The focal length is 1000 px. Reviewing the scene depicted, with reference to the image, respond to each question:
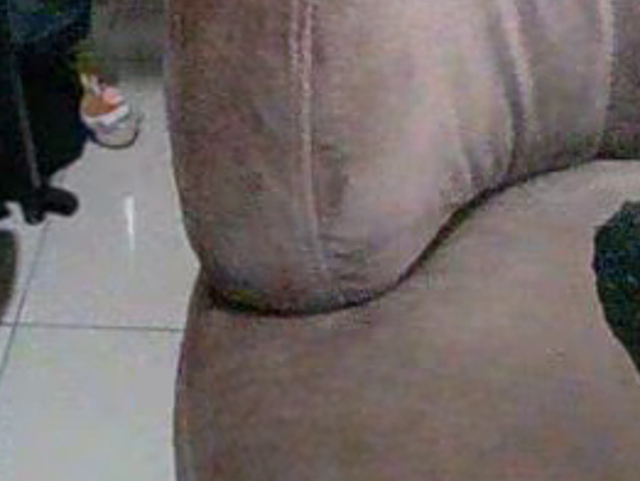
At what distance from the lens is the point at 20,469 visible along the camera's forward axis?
3.273 feet

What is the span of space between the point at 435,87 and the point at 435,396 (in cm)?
17.9

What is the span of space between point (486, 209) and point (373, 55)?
0.202m

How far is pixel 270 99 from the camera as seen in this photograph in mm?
525

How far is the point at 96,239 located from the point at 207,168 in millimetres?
729

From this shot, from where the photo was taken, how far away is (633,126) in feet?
2.426

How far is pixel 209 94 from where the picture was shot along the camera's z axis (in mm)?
528

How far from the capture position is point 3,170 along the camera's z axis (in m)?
1.189

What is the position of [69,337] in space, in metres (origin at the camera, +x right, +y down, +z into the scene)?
(-0.289, 0.111, 1.123)

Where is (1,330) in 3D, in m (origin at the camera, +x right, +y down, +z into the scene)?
(-0.373, 0.105, 1.132)

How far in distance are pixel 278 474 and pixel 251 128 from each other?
0.611ft

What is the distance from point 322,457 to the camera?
0.547 metres

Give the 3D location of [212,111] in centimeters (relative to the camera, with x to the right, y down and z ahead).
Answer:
(-6.0, -6.9, 53.1)

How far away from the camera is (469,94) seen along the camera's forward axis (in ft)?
2.065

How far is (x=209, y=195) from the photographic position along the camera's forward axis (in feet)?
1.835

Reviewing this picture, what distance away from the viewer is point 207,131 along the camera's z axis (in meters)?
0.537
